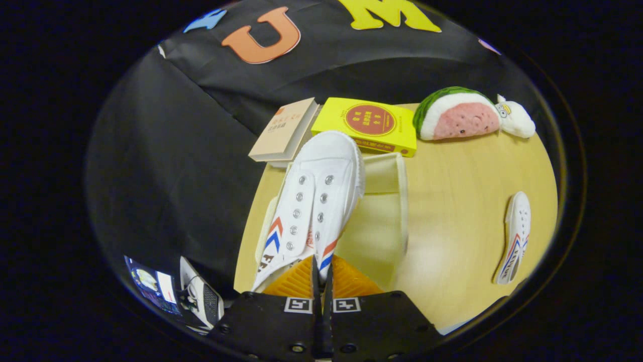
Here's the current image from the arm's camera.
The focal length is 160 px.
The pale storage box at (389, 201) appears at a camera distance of 12.6 inches.
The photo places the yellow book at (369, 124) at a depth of 14.5 inches.
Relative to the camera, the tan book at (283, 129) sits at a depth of 17.1 inches.
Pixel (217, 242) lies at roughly 27.8 inches from the camera.
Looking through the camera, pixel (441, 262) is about 8.5 inches away.
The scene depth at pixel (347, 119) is 15.1 inches.
